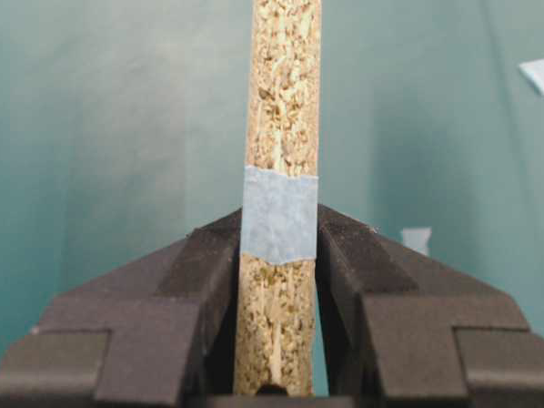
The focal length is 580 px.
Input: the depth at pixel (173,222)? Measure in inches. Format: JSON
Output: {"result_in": 9.8}
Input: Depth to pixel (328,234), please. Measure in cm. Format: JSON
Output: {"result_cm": 11.5}
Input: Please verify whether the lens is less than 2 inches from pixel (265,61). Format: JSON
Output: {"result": false}
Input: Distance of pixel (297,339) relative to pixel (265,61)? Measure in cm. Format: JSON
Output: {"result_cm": 5.7}
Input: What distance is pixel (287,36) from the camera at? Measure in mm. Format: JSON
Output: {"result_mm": 122}
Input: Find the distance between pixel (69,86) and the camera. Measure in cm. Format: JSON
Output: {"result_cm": 28.4}
